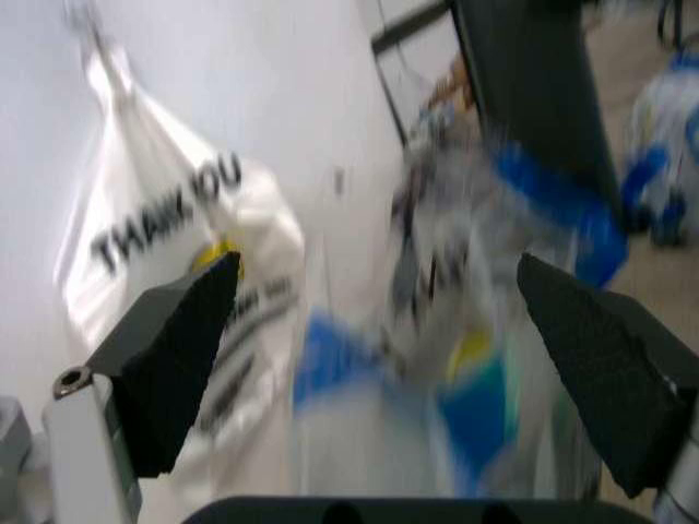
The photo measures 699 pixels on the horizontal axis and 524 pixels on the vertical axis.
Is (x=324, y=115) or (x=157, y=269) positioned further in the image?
(x=324, y=115)

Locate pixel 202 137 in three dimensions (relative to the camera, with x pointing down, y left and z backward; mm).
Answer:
(-133, 202, -490)

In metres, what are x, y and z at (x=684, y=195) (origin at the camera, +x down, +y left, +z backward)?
(-0.104, -0.684, -0.708)

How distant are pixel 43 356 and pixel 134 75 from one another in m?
0.266

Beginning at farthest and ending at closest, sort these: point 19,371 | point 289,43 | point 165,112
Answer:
1. point 289,43
2. point 165,112
3. point 19,371

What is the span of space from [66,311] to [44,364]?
4.3cm

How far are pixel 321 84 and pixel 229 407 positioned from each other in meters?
0.442

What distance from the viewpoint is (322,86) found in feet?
2.119

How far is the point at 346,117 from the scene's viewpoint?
678mm

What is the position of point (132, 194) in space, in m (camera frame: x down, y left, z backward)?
(-0.061, 0.251, -0.409)

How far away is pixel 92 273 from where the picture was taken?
0.375 meters

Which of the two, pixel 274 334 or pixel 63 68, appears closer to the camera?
pixel 63 68

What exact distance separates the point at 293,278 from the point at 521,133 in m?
0.579

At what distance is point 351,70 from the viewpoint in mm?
700

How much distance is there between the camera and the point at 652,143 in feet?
2.582

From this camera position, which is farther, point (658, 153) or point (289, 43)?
point (658, 153)

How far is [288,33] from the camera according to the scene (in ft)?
1.990

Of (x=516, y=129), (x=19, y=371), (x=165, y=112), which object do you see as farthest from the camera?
(x=516, y=129)

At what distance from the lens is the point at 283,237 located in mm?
456

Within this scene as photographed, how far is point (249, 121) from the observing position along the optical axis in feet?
1.778

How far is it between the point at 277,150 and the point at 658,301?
0.638 m

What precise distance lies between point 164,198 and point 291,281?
6.96 inches

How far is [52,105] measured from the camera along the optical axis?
385 millimetres
